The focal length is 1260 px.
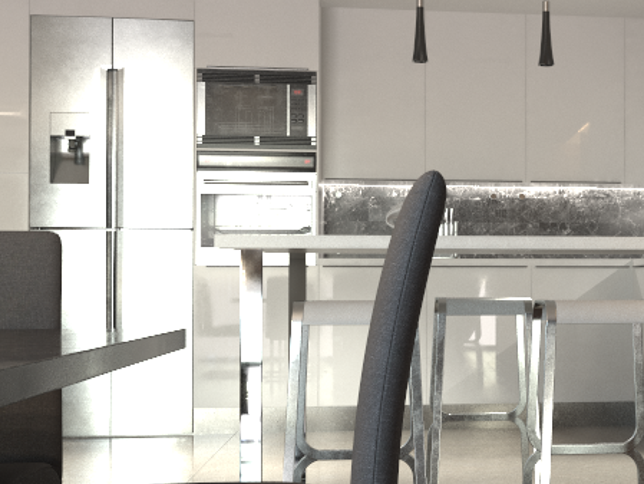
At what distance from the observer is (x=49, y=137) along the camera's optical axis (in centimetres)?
750

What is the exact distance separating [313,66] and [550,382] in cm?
423

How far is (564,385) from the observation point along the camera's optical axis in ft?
24.0

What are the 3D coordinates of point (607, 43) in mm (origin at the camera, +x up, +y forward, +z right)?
(1226, 7623, 1735)

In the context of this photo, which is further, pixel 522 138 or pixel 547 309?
pixel 522 138

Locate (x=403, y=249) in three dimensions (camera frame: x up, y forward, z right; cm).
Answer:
(-1, 129, 8)

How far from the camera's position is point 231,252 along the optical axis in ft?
24.4

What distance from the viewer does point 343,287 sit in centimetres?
739

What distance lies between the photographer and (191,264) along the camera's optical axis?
293 inches

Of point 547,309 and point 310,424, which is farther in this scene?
point 310,424

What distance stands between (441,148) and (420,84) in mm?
405

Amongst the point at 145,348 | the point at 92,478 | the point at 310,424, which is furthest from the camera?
the point at 310,424

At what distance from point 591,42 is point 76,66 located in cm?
298

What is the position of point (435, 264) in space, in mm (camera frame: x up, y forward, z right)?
(-132, 7372, 651)

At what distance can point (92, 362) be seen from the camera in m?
1.80

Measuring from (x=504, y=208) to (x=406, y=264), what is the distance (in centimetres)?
675

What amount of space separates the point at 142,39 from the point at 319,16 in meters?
0.98

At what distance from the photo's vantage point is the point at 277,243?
4.00 metres

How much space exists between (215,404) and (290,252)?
3.12 meters

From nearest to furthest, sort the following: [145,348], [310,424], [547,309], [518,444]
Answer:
1. [145,348]
2. [547,309]
3. [518,444]
4. [310,424]

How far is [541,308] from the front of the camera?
3.84 meters

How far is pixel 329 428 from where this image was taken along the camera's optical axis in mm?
7410

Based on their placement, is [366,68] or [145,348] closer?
[145,348]
